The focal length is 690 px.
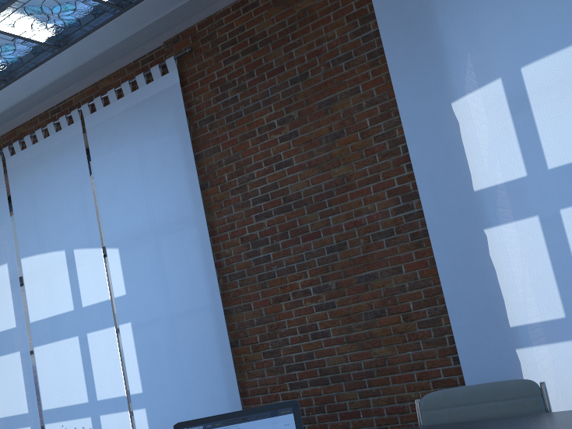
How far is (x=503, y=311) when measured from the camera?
4.28 m

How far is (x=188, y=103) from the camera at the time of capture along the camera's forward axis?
586cm

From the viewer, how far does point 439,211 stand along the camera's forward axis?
178 inches

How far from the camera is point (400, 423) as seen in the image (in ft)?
15.4

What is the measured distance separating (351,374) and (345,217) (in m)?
1.12

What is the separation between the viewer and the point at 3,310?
7.09 m

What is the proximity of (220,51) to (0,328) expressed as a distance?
12.4 ft

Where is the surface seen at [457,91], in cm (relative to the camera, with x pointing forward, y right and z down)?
(449, 111, -79)

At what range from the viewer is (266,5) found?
5.45 metres

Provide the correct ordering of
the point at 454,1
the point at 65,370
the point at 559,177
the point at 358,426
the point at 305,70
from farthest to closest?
the point at 65,370 > the point at 305,70 > the point at 358,426 > the point at 454,1 > the point at 559,177

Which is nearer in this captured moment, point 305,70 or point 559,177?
point 559,177

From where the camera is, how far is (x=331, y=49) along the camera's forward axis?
16.8 feet

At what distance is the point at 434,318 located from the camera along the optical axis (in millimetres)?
4599

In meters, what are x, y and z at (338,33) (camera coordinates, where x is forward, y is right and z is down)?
(5.08, 0.38, -1.32)

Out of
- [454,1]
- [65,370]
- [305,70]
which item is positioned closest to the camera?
[454,1]

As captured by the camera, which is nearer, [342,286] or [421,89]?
[421,89]

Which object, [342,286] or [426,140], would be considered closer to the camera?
[426,140]

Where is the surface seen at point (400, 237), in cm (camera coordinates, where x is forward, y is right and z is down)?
(475, 78, 16)

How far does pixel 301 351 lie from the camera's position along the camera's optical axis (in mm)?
5159

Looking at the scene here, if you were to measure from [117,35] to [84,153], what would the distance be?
1.26m

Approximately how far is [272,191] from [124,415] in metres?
2.48

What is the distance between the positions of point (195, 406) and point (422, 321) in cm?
209

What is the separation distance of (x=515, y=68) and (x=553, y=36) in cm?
28
